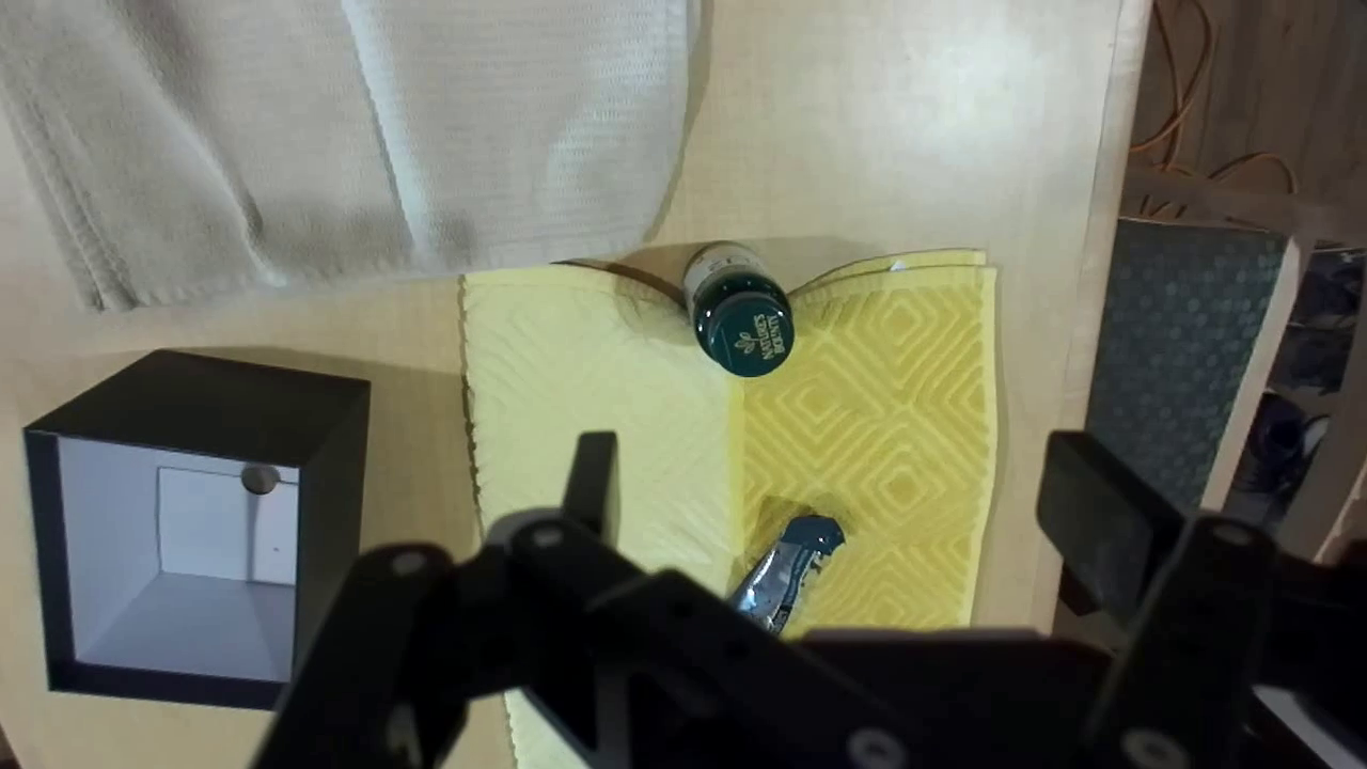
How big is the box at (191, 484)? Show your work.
Physical size: about 18.6 cm
Edges: (173, 701), (202, 357)
Size in the image = sqrt((202 - 173)^2 + (701 - 357)^2) = 345 px
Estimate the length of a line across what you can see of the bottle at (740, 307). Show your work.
Physical size: about 4.6 cm
Edges: (698, 338), (775, 282)
Size in the image = sqrt((775 - 698)^2 + (338 - 282)^2) = 95 px
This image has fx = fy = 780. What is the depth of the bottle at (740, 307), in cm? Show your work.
Depth = focal length * physical size / size in the image = 780 * 4.6 / 95 = 37.8 cm
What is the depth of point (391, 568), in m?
0.104
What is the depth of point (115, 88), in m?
0.393
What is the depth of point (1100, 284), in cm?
49.2
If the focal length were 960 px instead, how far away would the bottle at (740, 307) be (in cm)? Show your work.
Depth = focal length * physical size / size in the image = 960 * 4.6 / 95 = 46.5 cm
